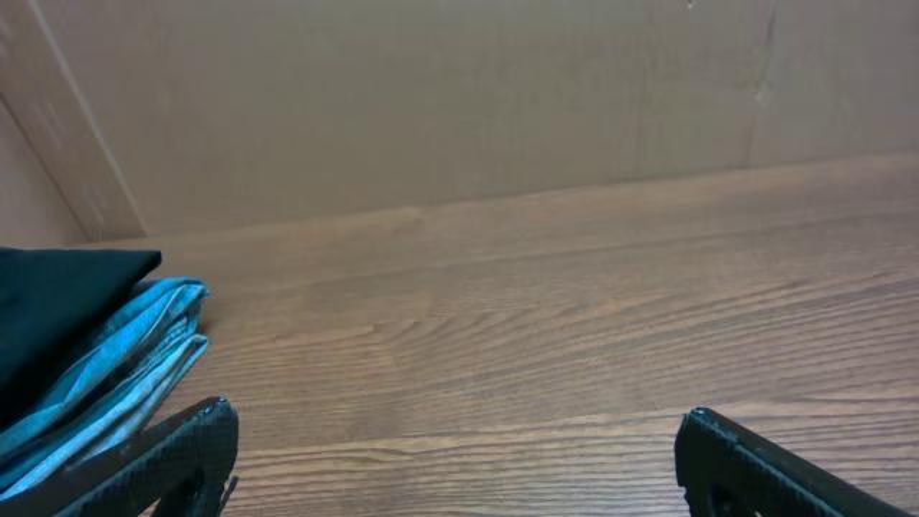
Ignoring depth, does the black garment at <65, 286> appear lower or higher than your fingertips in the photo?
In the photo, the black garment at <65, 286> appears higher than the fingertips.
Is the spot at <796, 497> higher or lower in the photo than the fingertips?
In the photo, the spot at <796, 497> appears lower than the fingertips.
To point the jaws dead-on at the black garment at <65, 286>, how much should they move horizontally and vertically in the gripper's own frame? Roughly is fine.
Move 11 inches to the left and 3 inches down.
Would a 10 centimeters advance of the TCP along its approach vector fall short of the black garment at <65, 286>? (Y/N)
Y
